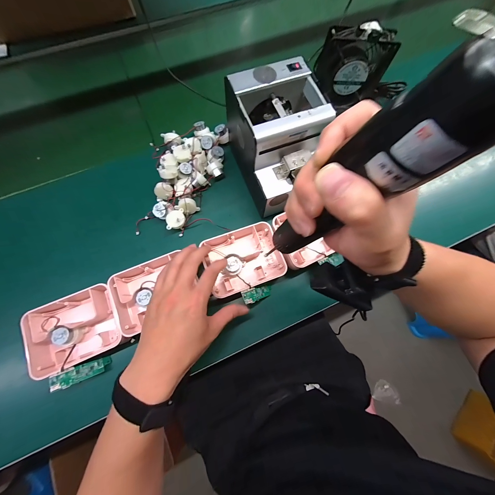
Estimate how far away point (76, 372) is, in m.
0.307
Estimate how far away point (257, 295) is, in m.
0.338
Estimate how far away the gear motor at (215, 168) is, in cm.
41.4
